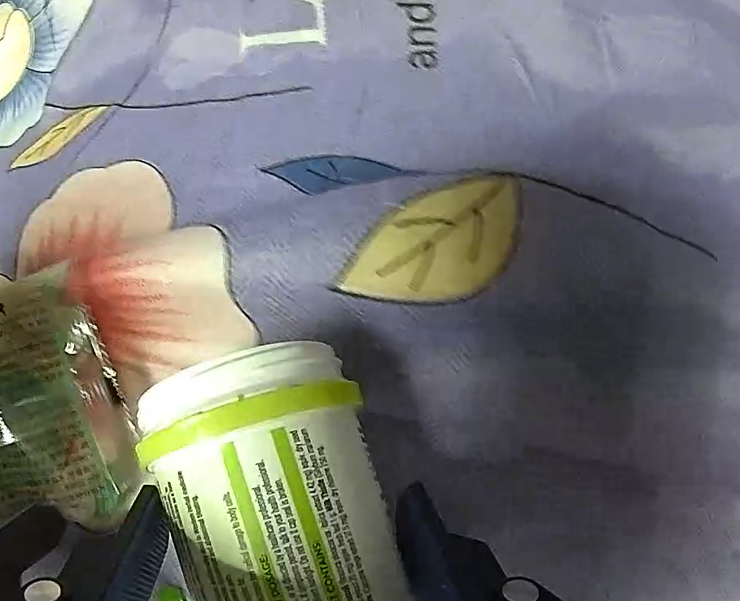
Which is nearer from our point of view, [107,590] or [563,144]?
[107,590]

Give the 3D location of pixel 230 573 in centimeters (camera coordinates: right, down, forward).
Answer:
(-2.5, 5.1, 8.2)

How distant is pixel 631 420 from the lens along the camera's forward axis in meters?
0.126

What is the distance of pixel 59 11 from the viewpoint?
0.646 feet

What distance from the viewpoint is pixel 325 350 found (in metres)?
0.106

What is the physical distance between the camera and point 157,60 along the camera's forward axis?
0.631ft

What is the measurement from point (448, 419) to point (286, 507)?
0.199 ft

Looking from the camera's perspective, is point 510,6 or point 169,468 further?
point 510,6

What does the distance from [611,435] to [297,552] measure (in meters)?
0.093

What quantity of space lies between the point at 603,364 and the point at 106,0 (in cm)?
25.7

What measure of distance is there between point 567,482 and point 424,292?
0.066 meters

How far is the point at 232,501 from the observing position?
0.085 m

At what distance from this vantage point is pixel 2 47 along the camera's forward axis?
205 mm

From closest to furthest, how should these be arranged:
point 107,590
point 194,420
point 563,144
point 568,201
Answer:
1. point 107,590
2. point 194,420
3. point 568,201
4. point 563,144

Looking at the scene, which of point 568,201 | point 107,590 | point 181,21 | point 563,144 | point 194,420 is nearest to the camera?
point 107,590

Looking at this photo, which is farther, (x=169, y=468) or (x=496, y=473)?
(x=496, y=473)

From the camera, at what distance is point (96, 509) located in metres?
0.130

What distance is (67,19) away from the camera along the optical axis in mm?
197

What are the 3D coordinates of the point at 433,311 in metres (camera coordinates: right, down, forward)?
(0.016, 0.002, 0.127)

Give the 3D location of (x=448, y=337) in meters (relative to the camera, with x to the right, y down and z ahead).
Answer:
(0.021, 0.009, 0.130)

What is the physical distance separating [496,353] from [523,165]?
65mm

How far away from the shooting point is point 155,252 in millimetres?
134

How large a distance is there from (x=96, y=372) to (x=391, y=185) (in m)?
0.104
